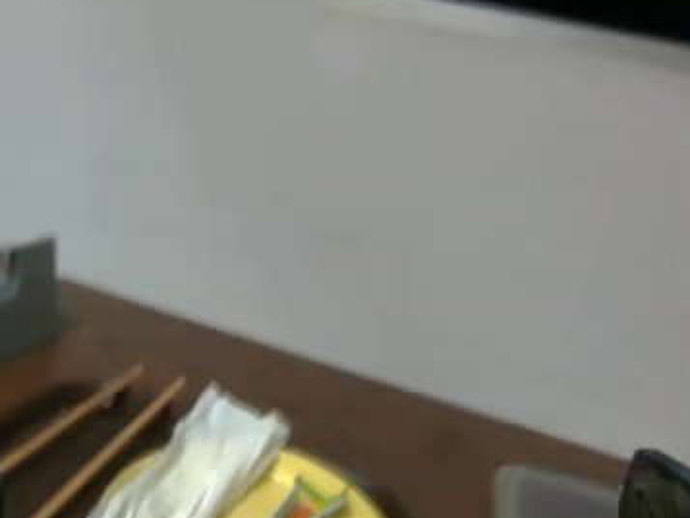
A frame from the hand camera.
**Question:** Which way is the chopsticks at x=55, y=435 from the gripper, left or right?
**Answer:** Easy: left.

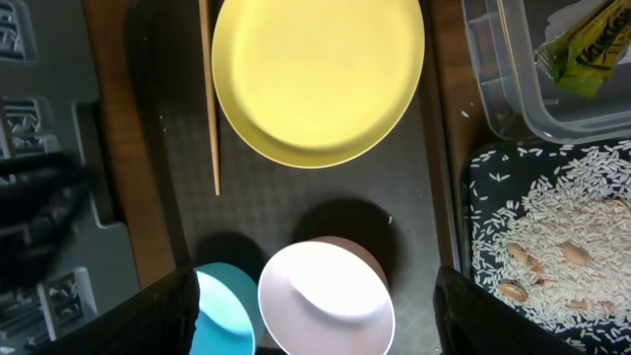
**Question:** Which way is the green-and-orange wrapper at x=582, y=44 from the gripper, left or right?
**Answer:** Easy: right.

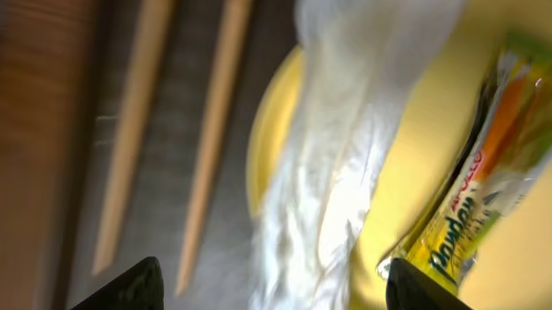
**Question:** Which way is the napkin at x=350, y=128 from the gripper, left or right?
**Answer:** Easy: right.

